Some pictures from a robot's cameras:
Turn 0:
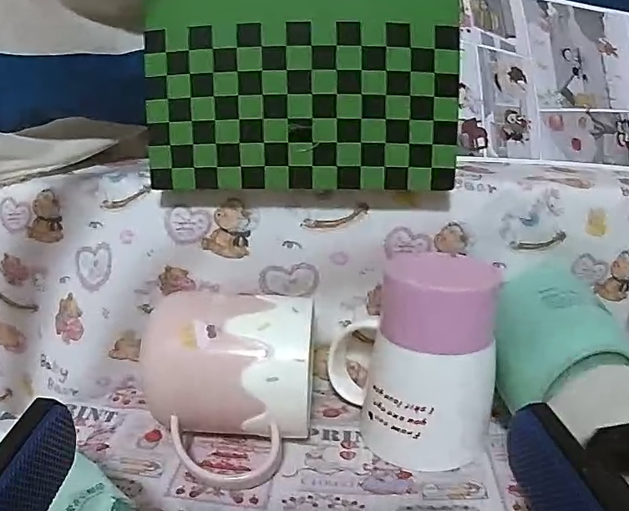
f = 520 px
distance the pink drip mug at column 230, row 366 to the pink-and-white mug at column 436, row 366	4.1 in
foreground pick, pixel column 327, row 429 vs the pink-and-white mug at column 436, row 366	The pink-and-white mug at column 436, row 366
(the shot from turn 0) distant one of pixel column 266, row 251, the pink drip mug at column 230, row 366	Pixel column 266, row 251
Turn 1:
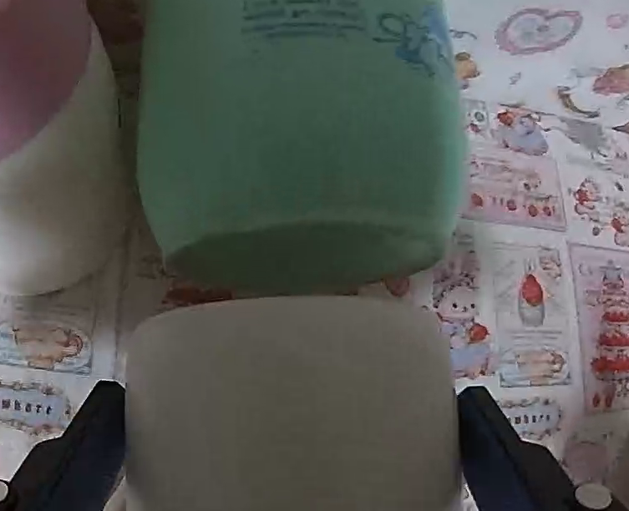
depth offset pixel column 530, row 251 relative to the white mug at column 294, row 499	4.7 in
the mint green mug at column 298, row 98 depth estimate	3.7 in
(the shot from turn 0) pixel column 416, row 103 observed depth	10.5 in
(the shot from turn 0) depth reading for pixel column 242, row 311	10.7 in
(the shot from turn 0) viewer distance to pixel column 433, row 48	10.0 in
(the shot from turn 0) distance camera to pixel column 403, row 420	10.3 in
